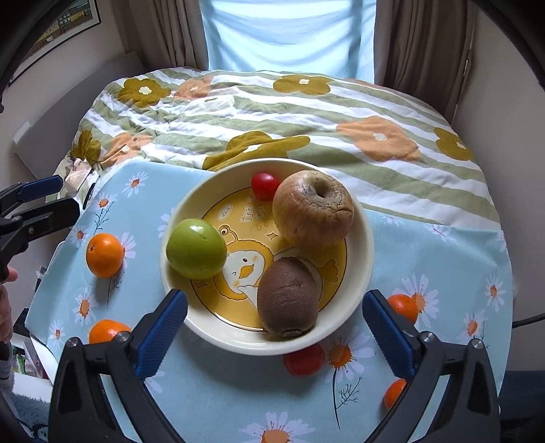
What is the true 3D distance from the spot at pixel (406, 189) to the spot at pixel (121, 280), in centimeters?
62.2 centimeters.
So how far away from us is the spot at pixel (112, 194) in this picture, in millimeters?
286 millimeters.
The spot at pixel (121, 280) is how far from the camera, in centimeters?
20.7 centimeters.
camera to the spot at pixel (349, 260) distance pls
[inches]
7.4 inches.
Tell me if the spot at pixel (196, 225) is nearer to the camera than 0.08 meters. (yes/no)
No.
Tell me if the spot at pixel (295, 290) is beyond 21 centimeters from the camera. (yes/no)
No.
